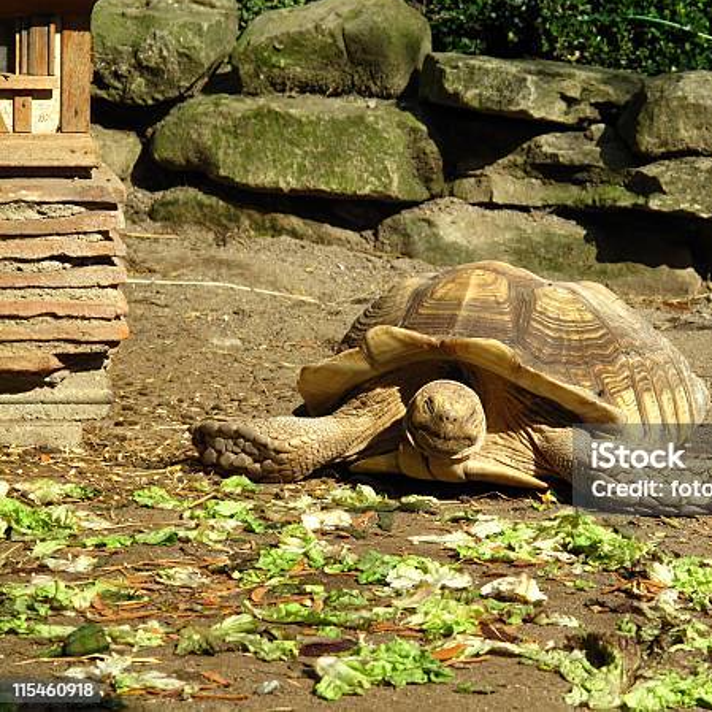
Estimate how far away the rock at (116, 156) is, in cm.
896.9
